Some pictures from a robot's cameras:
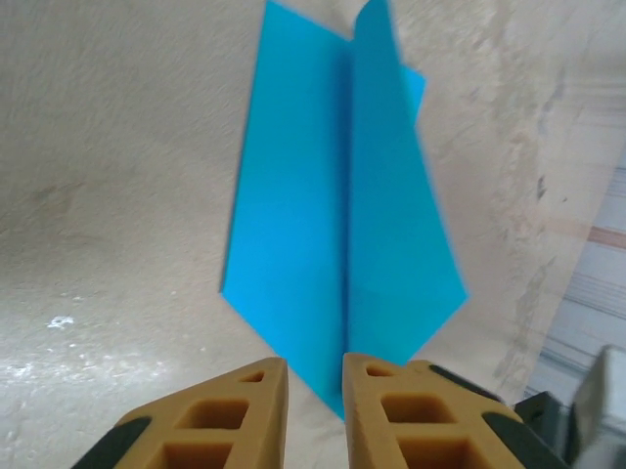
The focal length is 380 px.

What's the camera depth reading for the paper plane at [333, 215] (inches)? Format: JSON {"estimate_in": 6.7}
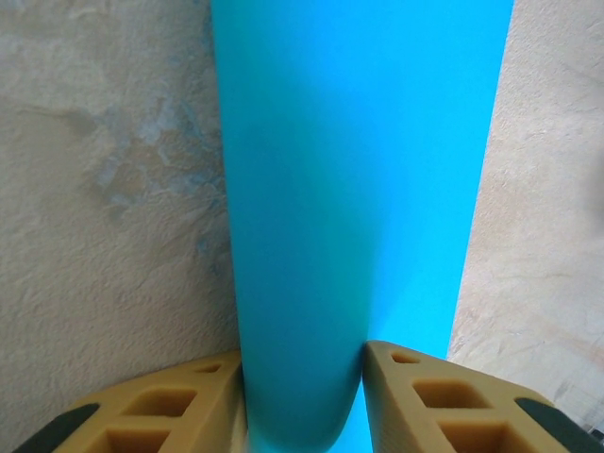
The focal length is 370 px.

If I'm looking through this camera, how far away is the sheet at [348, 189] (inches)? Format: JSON {"estimate_in": 3.1}
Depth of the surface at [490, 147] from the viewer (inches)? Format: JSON {"estimate_in": 4.6}
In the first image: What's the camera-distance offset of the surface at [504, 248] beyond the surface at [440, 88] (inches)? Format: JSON {"estimate_in": 5.6}
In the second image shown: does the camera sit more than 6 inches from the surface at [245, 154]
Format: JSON {"estimate": false}
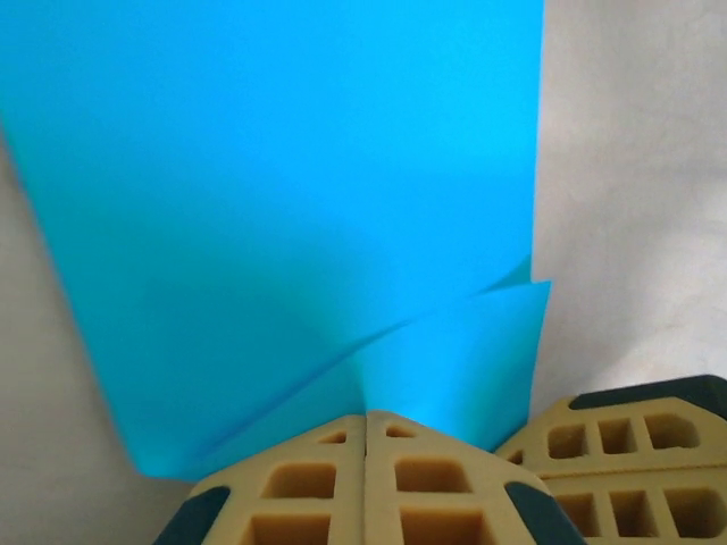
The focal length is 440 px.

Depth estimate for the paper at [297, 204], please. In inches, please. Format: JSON {"estimate_in": 2.8}
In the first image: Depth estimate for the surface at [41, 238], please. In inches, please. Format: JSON {"estimate_in": 3.8}
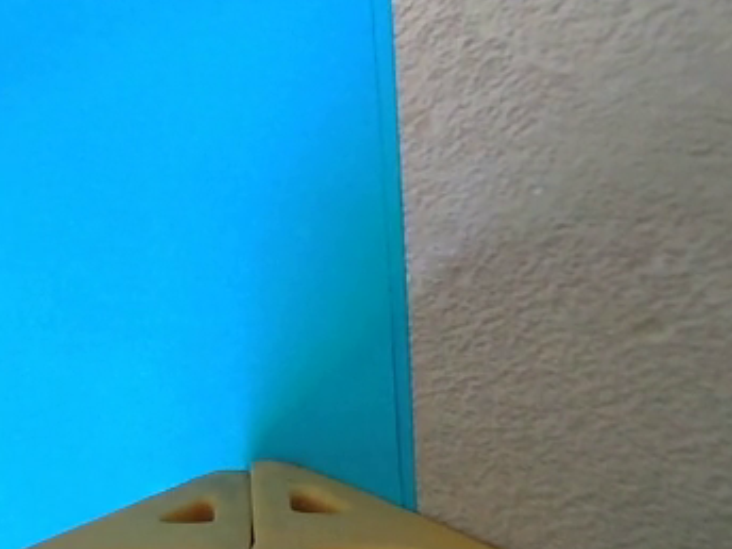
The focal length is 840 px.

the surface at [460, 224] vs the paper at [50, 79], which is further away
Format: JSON {"estimate": "paper at [50, 79]"}
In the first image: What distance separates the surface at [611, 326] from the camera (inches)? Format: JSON {"estimate_in": 23.3}
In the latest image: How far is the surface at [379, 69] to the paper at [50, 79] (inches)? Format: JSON {"estimate_in": 1.8}
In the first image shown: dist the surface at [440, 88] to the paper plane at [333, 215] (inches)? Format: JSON {"estimate_in": 3.8}
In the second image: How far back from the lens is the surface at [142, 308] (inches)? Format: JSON {"estimate_in": 2.8}
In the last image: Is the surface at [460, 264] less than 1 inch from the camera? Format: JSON {"estimate": false}
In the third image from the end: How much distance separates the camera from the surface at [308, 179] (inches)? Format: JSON {"estimate_in": 2.8}
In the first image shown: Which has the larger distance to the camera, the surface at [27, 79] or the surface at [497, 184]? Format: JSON {"estimate": "surface at [497, 184]"}
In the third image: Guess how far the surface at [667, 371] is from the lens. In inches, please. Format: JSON {"estimate_in": 8.4}
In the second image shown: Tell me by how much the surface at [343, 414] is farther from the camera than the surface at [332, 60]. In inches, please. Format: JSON {"estimate_in": 1.1}
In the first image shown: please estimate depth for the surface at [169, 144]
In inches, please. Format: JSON {"estimate_in": 4.4}
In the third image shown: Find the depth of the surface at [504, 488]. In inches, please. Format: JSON {"estimate_in": 2.4}
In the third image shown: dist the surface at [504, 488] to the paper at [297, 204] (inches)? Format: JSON {"estimate_in": 2.1}
